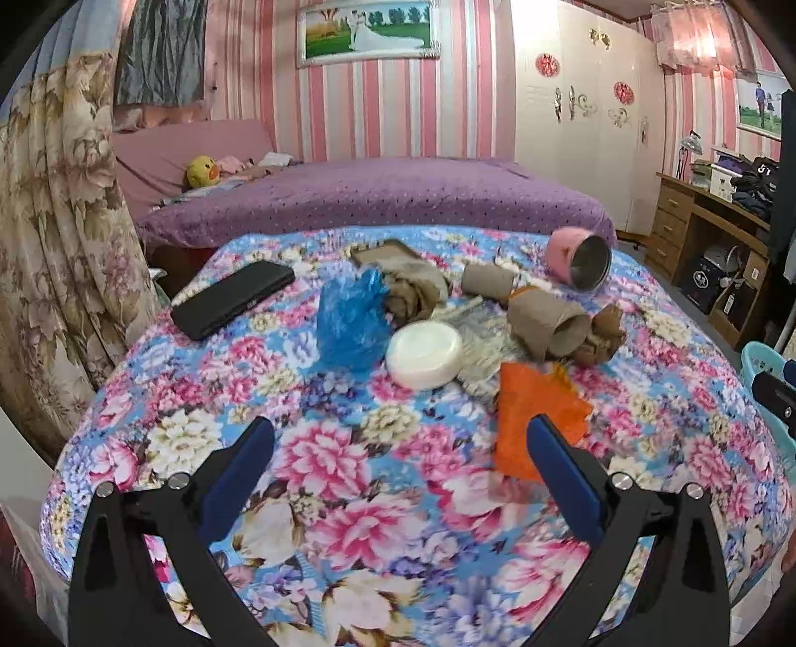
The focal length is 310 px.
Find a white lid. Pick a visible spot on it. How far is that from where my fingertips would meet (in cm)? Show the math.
Where the fingertips would meet: at (398, 406), depth ≈ 13.1 cm
White lid: at (427, 351), depth ≈ 22.5 cm
Forward = object depth − fingertip depth = 22.5 − 13.1 = 9.4 cm
Right of the fingertips ≈ 2.1 cm
Down from the fingertips ≈ -1.7 cm
Straight-line distance = √(forward² + right² + down²) = √(9.4² + 2.1² + (-1.7)²) = 9.8 cm
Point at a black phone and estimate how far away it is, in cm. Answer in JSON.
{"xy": [208, 311], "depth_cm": 28.6}
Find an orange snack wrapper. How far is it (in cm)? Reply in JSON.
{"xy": [529, 394], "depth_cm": 17.1}
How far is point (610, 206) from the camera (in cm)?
206.1
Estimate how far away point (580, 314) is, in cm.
21.2
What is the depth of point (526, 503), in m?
0.140
